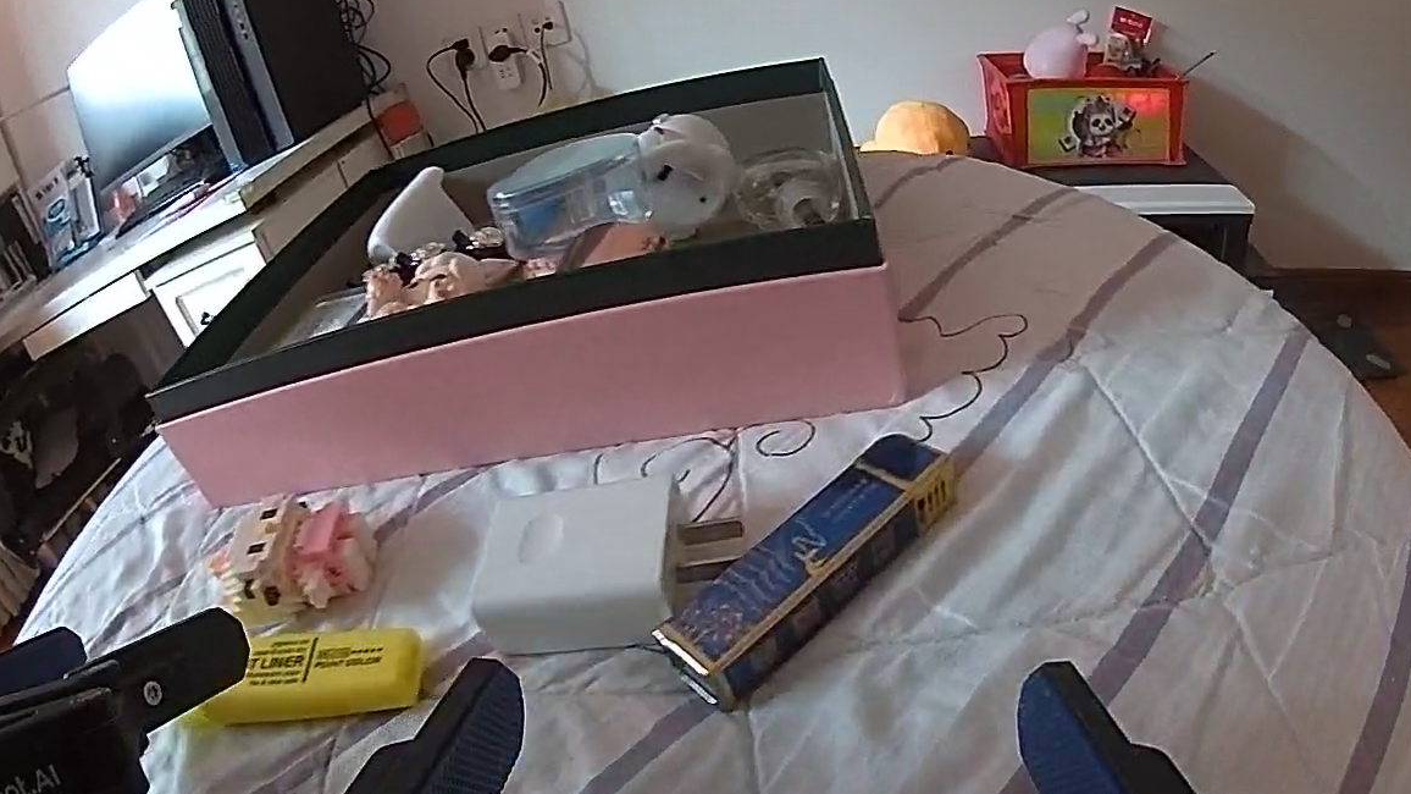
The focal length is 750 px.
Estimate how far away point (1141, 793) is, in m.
0.075
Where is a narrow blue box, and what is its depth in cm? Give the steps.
Pixel: (817, 569)
Endpoints: (777, 526), (849, 603)
Apparent size = √((849 - 777)² + (603 - 526)²) = 105 px
Actual size ≈ 2.3 cm
Depth = focal length · actual size / apparent size = 750 · 2.3 / 105 = 16.4 cm
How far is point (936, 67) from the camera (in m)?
1.161
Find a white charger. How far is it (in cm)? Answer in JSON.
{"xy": [577, 569], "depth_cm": 16.3}
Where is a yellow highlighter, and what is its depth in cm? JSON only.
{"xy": [327, 676], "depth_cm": 15.9}
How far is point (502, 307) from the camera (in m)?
0.195
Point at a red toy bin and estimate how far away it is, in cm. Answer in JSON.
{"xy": [1079, 111], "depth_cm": 100.5}
